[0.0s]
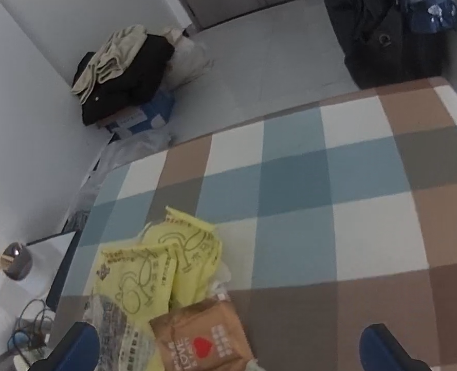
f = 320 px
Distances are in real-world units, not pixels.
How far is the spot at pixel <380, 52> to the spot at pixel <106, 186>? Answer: 16.7 inches
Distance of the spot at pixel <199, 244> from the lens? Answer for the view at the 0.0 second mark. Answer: 8.8 inches
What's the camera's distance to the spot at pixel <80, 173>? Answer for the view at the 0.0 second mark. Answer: 49.9 inches
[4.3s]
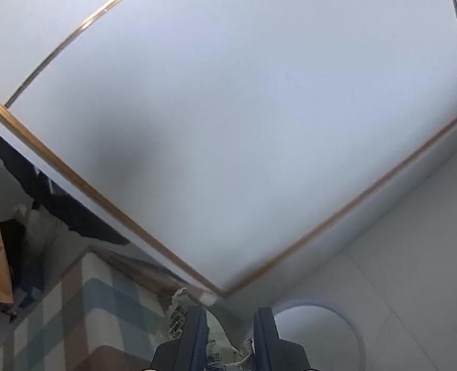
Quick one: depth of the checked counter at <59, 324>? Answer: 16.4 inches
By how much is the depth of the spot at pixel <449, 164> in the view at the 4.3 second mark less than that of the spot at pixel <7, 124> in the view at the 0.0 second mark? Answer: 11.0 inches
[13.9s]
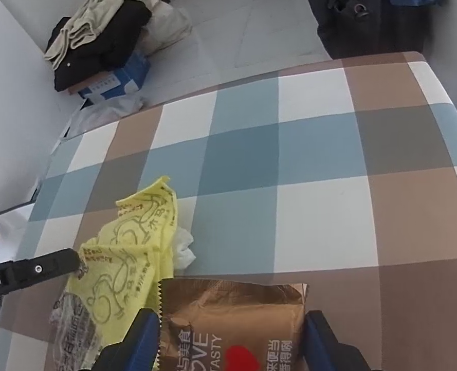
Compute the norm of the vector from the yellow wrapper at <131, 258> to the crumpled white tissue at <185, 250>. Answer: 1.5 inches
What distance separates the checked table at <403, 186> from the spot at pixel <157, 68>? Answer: 57.7 inches
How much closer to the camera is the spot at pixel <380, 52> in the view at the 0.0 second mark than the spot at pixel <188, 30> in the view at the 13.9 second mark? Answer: 47.5 inches
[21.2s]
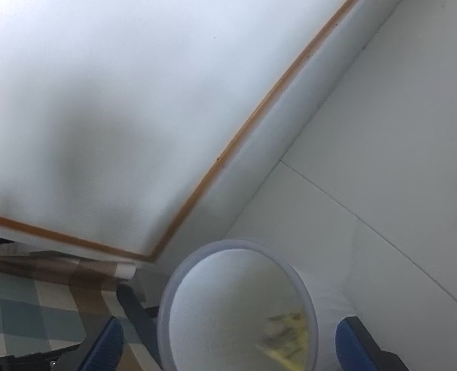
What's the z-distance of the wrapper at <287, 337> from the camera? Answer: 16.4 inches
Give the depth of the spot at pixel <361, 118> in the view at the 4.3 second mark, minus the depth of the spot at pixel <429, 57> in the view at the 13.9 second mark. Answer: 5.8 inches
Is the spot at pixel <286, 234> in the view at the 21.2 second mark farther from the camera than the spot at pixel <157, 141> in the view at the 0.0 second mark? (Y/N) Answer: N
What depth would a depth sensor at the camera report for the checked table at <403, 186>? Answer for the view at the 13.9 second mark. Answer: 7.2 inches
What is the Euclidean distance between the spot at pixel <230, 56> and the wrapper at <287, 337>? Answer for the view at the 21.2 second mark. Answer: 16.3 inches
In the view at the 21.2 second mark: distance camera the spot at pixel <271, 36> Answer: 17.6 inches
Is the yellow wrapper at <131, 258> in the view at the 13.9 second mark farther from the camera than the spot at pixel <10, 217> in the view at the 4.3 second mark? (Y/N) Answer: N
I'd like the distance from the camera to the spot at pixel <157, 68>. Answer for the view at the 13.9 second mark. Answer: 57.1 inches
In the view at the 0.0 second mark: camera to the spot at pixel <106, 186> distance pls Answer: 16.3 inches
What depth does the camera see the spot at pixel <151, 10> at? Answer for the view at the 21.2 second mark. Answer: 13.1 inches
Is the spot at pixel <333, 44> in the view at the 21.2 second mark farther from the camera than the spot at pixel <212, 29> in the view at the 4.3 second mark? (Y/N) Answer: Y
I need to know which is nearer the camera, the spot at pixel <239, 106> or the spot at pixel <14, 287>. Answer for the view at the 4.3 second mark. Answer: the spot at pixel <239, 106>
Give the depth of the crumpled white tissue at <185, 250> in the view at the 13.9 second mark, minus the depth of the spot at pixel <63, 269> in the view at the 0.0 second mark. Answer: -20.4 inches
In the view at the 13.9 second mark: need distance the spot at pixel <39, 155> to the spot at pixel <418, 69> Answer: 50.7 inches
